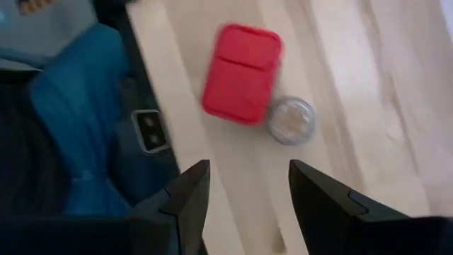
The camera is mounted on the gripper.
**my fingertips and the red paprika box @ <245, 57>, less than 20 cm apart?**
Yes

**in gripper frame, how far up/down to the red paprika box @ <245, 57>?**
4.5 cm up

